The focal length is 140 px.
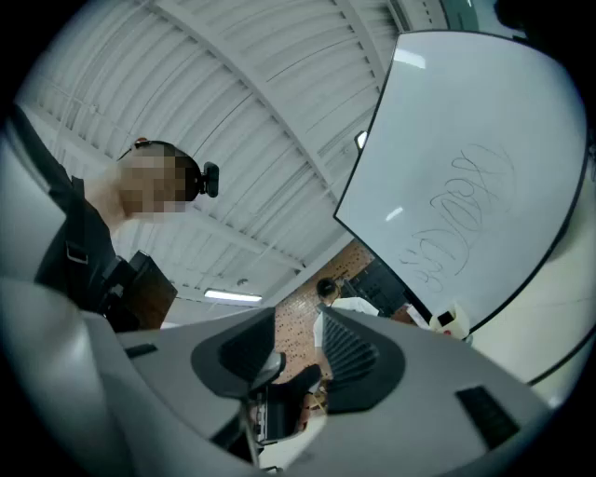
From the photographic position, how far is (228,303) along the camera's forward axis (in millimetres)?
2965

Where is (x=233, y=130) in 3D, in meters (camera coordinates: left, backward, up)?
(0.687, -1.191, 1.146)

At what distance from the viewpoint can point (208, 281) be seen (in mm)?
2394

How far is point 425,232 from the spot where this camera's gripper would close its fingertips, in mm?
600

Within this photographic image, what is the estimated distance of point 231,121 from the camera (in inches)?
44.00

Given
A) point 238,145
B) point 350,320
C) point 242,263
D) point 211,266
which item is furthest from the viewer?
point 242,263

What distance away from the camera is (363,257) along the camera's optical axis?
8.493ft

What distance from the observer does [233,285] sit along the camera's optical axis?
2.573 m

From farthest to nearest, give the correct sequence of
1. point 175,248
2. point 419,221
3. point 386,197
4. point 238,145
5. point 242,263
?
point 242,263 > point 175,248 > point 238,145 > point 386,197 > point 419,221

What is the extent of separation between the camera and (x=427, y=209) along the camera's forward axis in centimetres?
41.5

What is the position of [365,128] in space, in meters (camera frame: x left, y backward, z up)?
(-1.078, -1.783, 1.784)

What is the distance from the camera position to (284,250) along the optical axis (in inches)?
112.16

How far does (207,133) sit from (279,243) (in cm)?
203.7

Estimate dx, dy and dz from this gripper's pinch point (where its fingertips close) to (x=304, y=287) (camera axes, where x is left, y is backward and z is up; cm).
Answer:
(-13.5, -293.6, -102.6)

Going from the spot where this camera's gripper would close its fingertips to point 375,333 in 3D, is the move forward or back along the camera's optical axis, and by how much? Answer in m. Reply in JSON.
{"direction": "back", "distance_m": 0.043}

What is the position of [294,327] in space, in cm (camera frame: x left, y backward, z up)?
(7.6, -270.9, -188.2)

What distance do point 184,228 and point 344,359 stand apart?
2.182 m

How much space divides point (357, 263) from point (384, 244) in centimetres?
219.6

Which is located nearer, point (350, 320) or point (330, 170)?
point (350, 320)

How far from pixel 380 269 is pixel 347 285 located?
19.29 inches

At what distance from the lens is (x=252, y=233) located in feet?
7.257

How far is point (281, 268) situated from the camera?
10.453ft

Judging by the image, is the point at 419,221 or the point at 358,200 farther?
the point at 358,200

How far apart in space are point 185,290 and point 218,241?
1.288 m

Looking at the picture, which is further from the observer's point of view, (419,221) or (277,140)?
(277,140)

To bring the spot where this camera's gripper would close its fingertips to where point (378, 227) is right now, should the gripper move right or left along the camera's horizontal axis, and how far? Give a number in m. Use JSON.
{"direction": "right", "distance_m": 0.390}

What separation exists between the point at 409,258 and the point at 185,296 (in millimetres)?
3142
